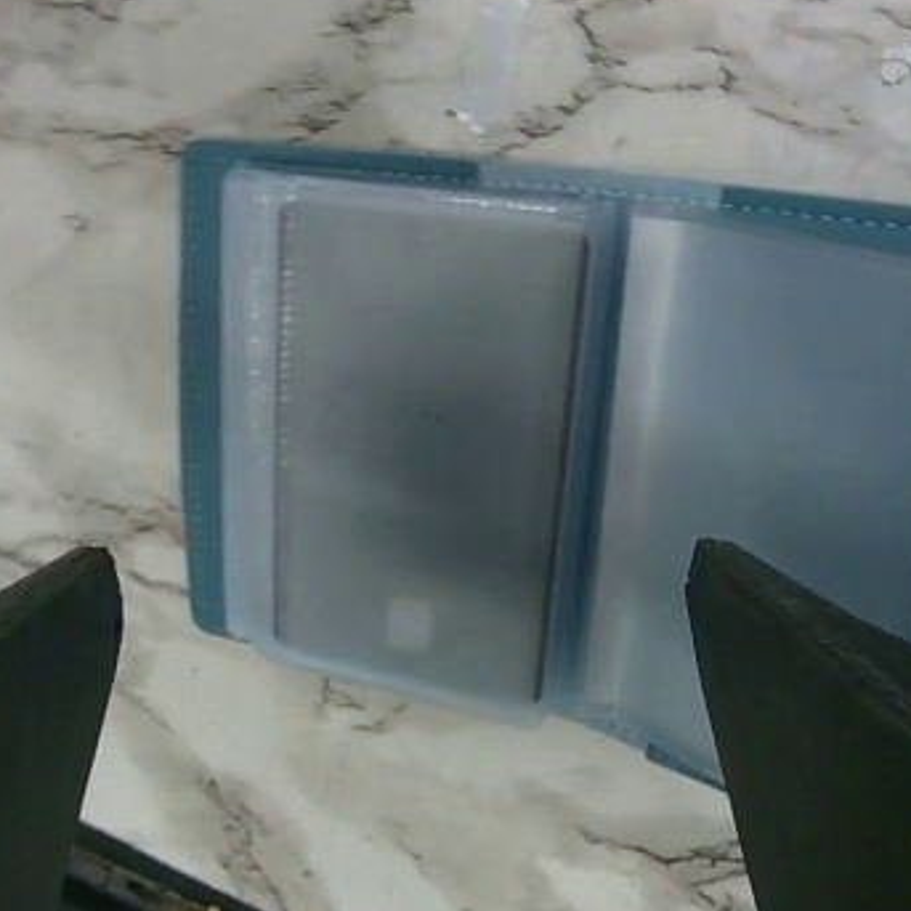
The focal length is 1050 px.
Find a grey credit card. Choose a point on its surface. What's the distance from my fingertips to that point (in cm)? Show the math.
Where the fingertips would meet: at (399, 571), depth: about 14.9 cm
Grey credit card: at (426, 314), depth: about 17.4 cm
Forward = object depth - fingertip depth = 17.4 - 14.9 = 2.5 cm
Right of the fingertips: about 0.3 cm
Down from the fingertips: about -3.9 cm
Straight-line distance = sqrt(forward^2 + right^2 + down^2) = sqrt(2.5^2 + 0.3^2 + (-3.9)^2) = 4.6 cm
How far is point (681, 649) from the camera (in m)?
0.180
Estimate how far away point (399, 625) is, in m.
0.192
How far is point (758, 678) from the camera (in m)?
0.117
